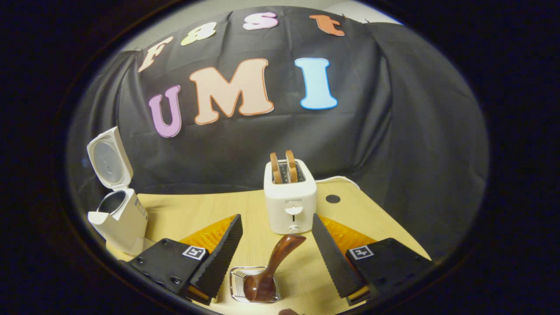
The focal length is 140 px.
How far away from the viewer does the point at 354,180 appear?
658 millimetres

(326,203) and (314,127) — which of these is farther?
(314,127)

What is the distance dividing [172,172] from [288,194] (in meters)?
0.70

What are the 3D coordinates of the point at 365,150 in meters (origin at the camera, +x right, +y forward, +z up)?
(0.426, 0.609, 0.058)

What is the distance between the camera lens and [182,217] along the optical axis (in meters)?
0.39

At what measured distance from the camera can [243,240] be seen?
325mm

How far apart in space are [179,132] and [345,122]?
802 mm

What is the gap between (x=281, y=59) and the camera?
19.60 inches

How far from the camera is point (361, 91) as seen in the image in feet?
1.73

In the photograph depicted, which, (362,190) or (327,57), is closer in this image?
(327,57)

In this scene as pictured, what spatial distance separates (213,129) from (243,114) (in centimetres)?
15.8

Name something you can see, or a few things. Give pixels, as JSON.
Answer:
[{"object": "chopstick holder", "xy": [240, 284]}]

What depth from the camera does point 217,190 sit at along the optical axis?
2.221 ft

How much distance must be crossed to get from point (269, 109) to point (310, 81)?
24.2 cm

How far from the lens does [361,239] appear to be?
81 millimetres

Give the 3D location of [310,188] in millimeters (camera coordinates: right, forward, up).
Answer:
(66, 297, -70)

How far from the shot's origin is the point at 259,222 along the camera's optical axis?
0.40 metres

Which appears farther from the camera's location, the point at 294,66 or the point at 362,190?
the point at 362,190
